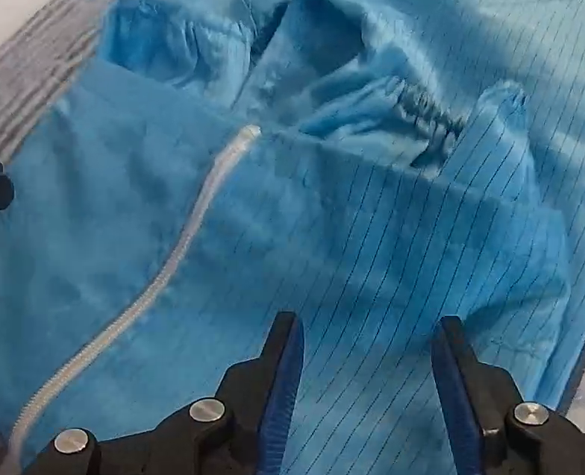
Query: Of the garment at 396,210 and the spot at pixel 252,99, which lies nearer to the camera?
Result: The garment at 396,210
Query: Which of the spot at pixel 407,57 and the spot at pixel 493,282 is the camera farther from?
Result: The spot at pixel 407,57
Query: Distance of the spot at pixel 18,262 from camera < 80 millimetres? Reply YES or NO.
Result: NO
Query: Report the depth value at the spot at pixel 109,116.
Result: About 208 millimetres
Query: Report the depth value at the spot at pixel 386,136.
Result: About 167 millimetres
